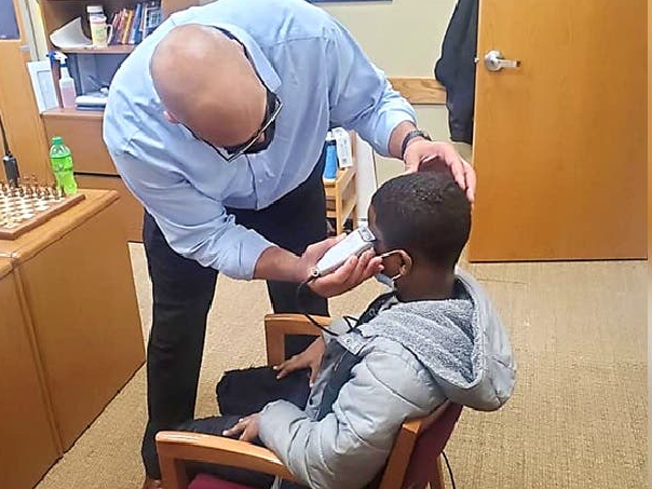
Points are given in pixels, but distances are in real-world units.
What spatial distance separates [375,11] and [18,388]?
2.07 metres

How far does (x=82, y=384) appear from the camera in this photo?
2.07m

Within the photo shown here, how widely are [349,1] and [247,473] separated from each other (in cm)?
228

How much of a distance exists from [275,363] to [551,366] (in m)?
1.16

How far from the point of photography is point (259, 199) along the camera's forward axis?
1536mm

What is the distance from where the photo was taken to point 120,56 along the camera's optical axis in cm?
331

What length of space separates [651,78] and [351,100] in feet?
4.09

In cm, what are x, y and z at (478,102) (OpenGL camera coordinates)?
(59, 55, -281)

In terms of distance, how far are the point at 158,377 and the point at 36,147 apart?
6.25 feet

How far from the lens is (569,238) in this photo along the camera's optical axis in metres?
3.00

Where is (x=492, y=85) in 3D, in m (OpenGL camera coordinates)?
(0.63, 0.60, -2.77)

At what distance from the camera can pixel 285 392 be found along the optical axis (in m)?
1.47

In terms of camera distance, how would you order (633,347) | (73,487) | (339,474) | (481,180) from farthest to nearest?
(481,180)
(633,347)
(73,487)
(339,474)

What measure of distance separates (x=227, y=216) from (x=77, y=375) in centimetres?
89

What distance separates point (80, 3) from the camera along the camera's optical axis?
323 cm

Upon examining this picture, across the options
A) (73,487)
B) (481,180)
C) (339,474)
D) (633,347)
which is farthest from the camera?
(481,180)

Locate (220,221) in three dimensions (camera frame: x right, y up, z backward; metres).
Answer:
(-0.20, 0.04, -1.40)

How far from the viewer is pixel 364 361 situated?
1100 millimetres

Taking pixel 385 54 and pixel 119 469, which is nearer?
pixel 119 469

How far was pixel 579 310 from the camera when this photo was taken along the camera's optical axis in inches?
105

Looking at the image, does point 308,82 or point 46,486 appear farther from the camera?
point 46,486

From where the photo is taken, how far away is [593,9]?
261 cm
